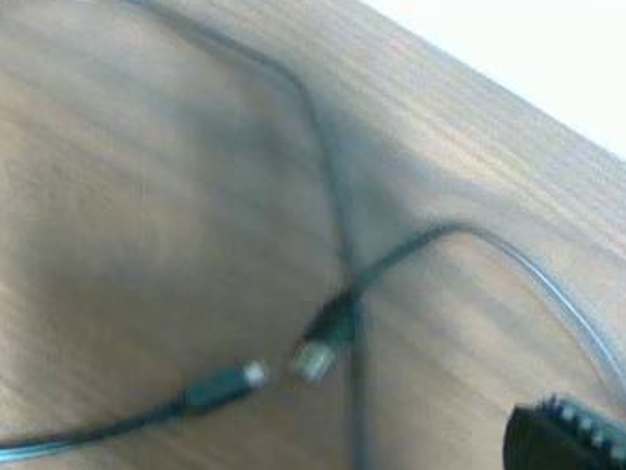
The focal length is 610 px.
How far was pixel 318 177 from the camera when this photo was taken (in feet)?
0.82

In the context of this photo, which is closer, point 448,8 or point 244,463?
point 244,463

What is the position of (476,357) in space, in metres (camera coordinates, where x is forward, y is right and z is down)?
(0.244, 0.062, 0.047)

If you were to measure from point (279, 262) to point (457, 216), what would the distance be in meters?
0.08

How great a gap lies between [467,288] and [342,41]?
0.12 metres

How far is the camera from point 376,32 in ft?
0.96

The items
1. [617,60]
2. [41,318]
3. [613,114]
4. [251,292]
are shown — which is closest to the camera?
[41,318]

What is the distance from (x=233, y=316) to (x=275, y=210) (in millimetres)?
47

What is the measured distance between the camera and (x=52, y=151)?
0.705ft

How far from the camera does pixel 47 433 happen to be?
0.18 m

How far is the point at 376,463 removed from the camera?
8.45 inches

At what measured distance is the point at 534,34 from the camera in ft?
0.96

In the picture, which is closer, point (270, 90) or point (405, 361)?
point (405, 361)

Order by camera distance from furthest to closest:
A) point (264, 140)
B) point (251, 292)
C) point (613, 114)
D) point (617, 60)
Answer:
point (613, 114), point (617, 60), point (264, 140), point (251, 292)

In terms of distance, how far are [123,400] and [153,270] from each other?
0.151 ft

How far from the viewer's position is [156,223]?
0.22 metres

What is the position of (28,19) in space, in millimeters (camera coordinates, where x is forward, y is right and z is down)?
(232, -116, -88)

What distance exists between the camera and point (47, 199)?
208 mm

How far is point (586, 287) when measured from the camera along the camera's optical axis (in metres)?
0.28

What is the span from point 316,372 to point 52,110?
0.459 feet

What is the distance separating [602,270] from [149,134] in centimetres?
20.4

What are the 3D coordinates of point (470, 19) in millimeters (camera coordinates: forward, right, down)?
(301, 75, -105)

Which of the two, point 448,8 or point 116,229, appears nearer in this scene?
point 116,229
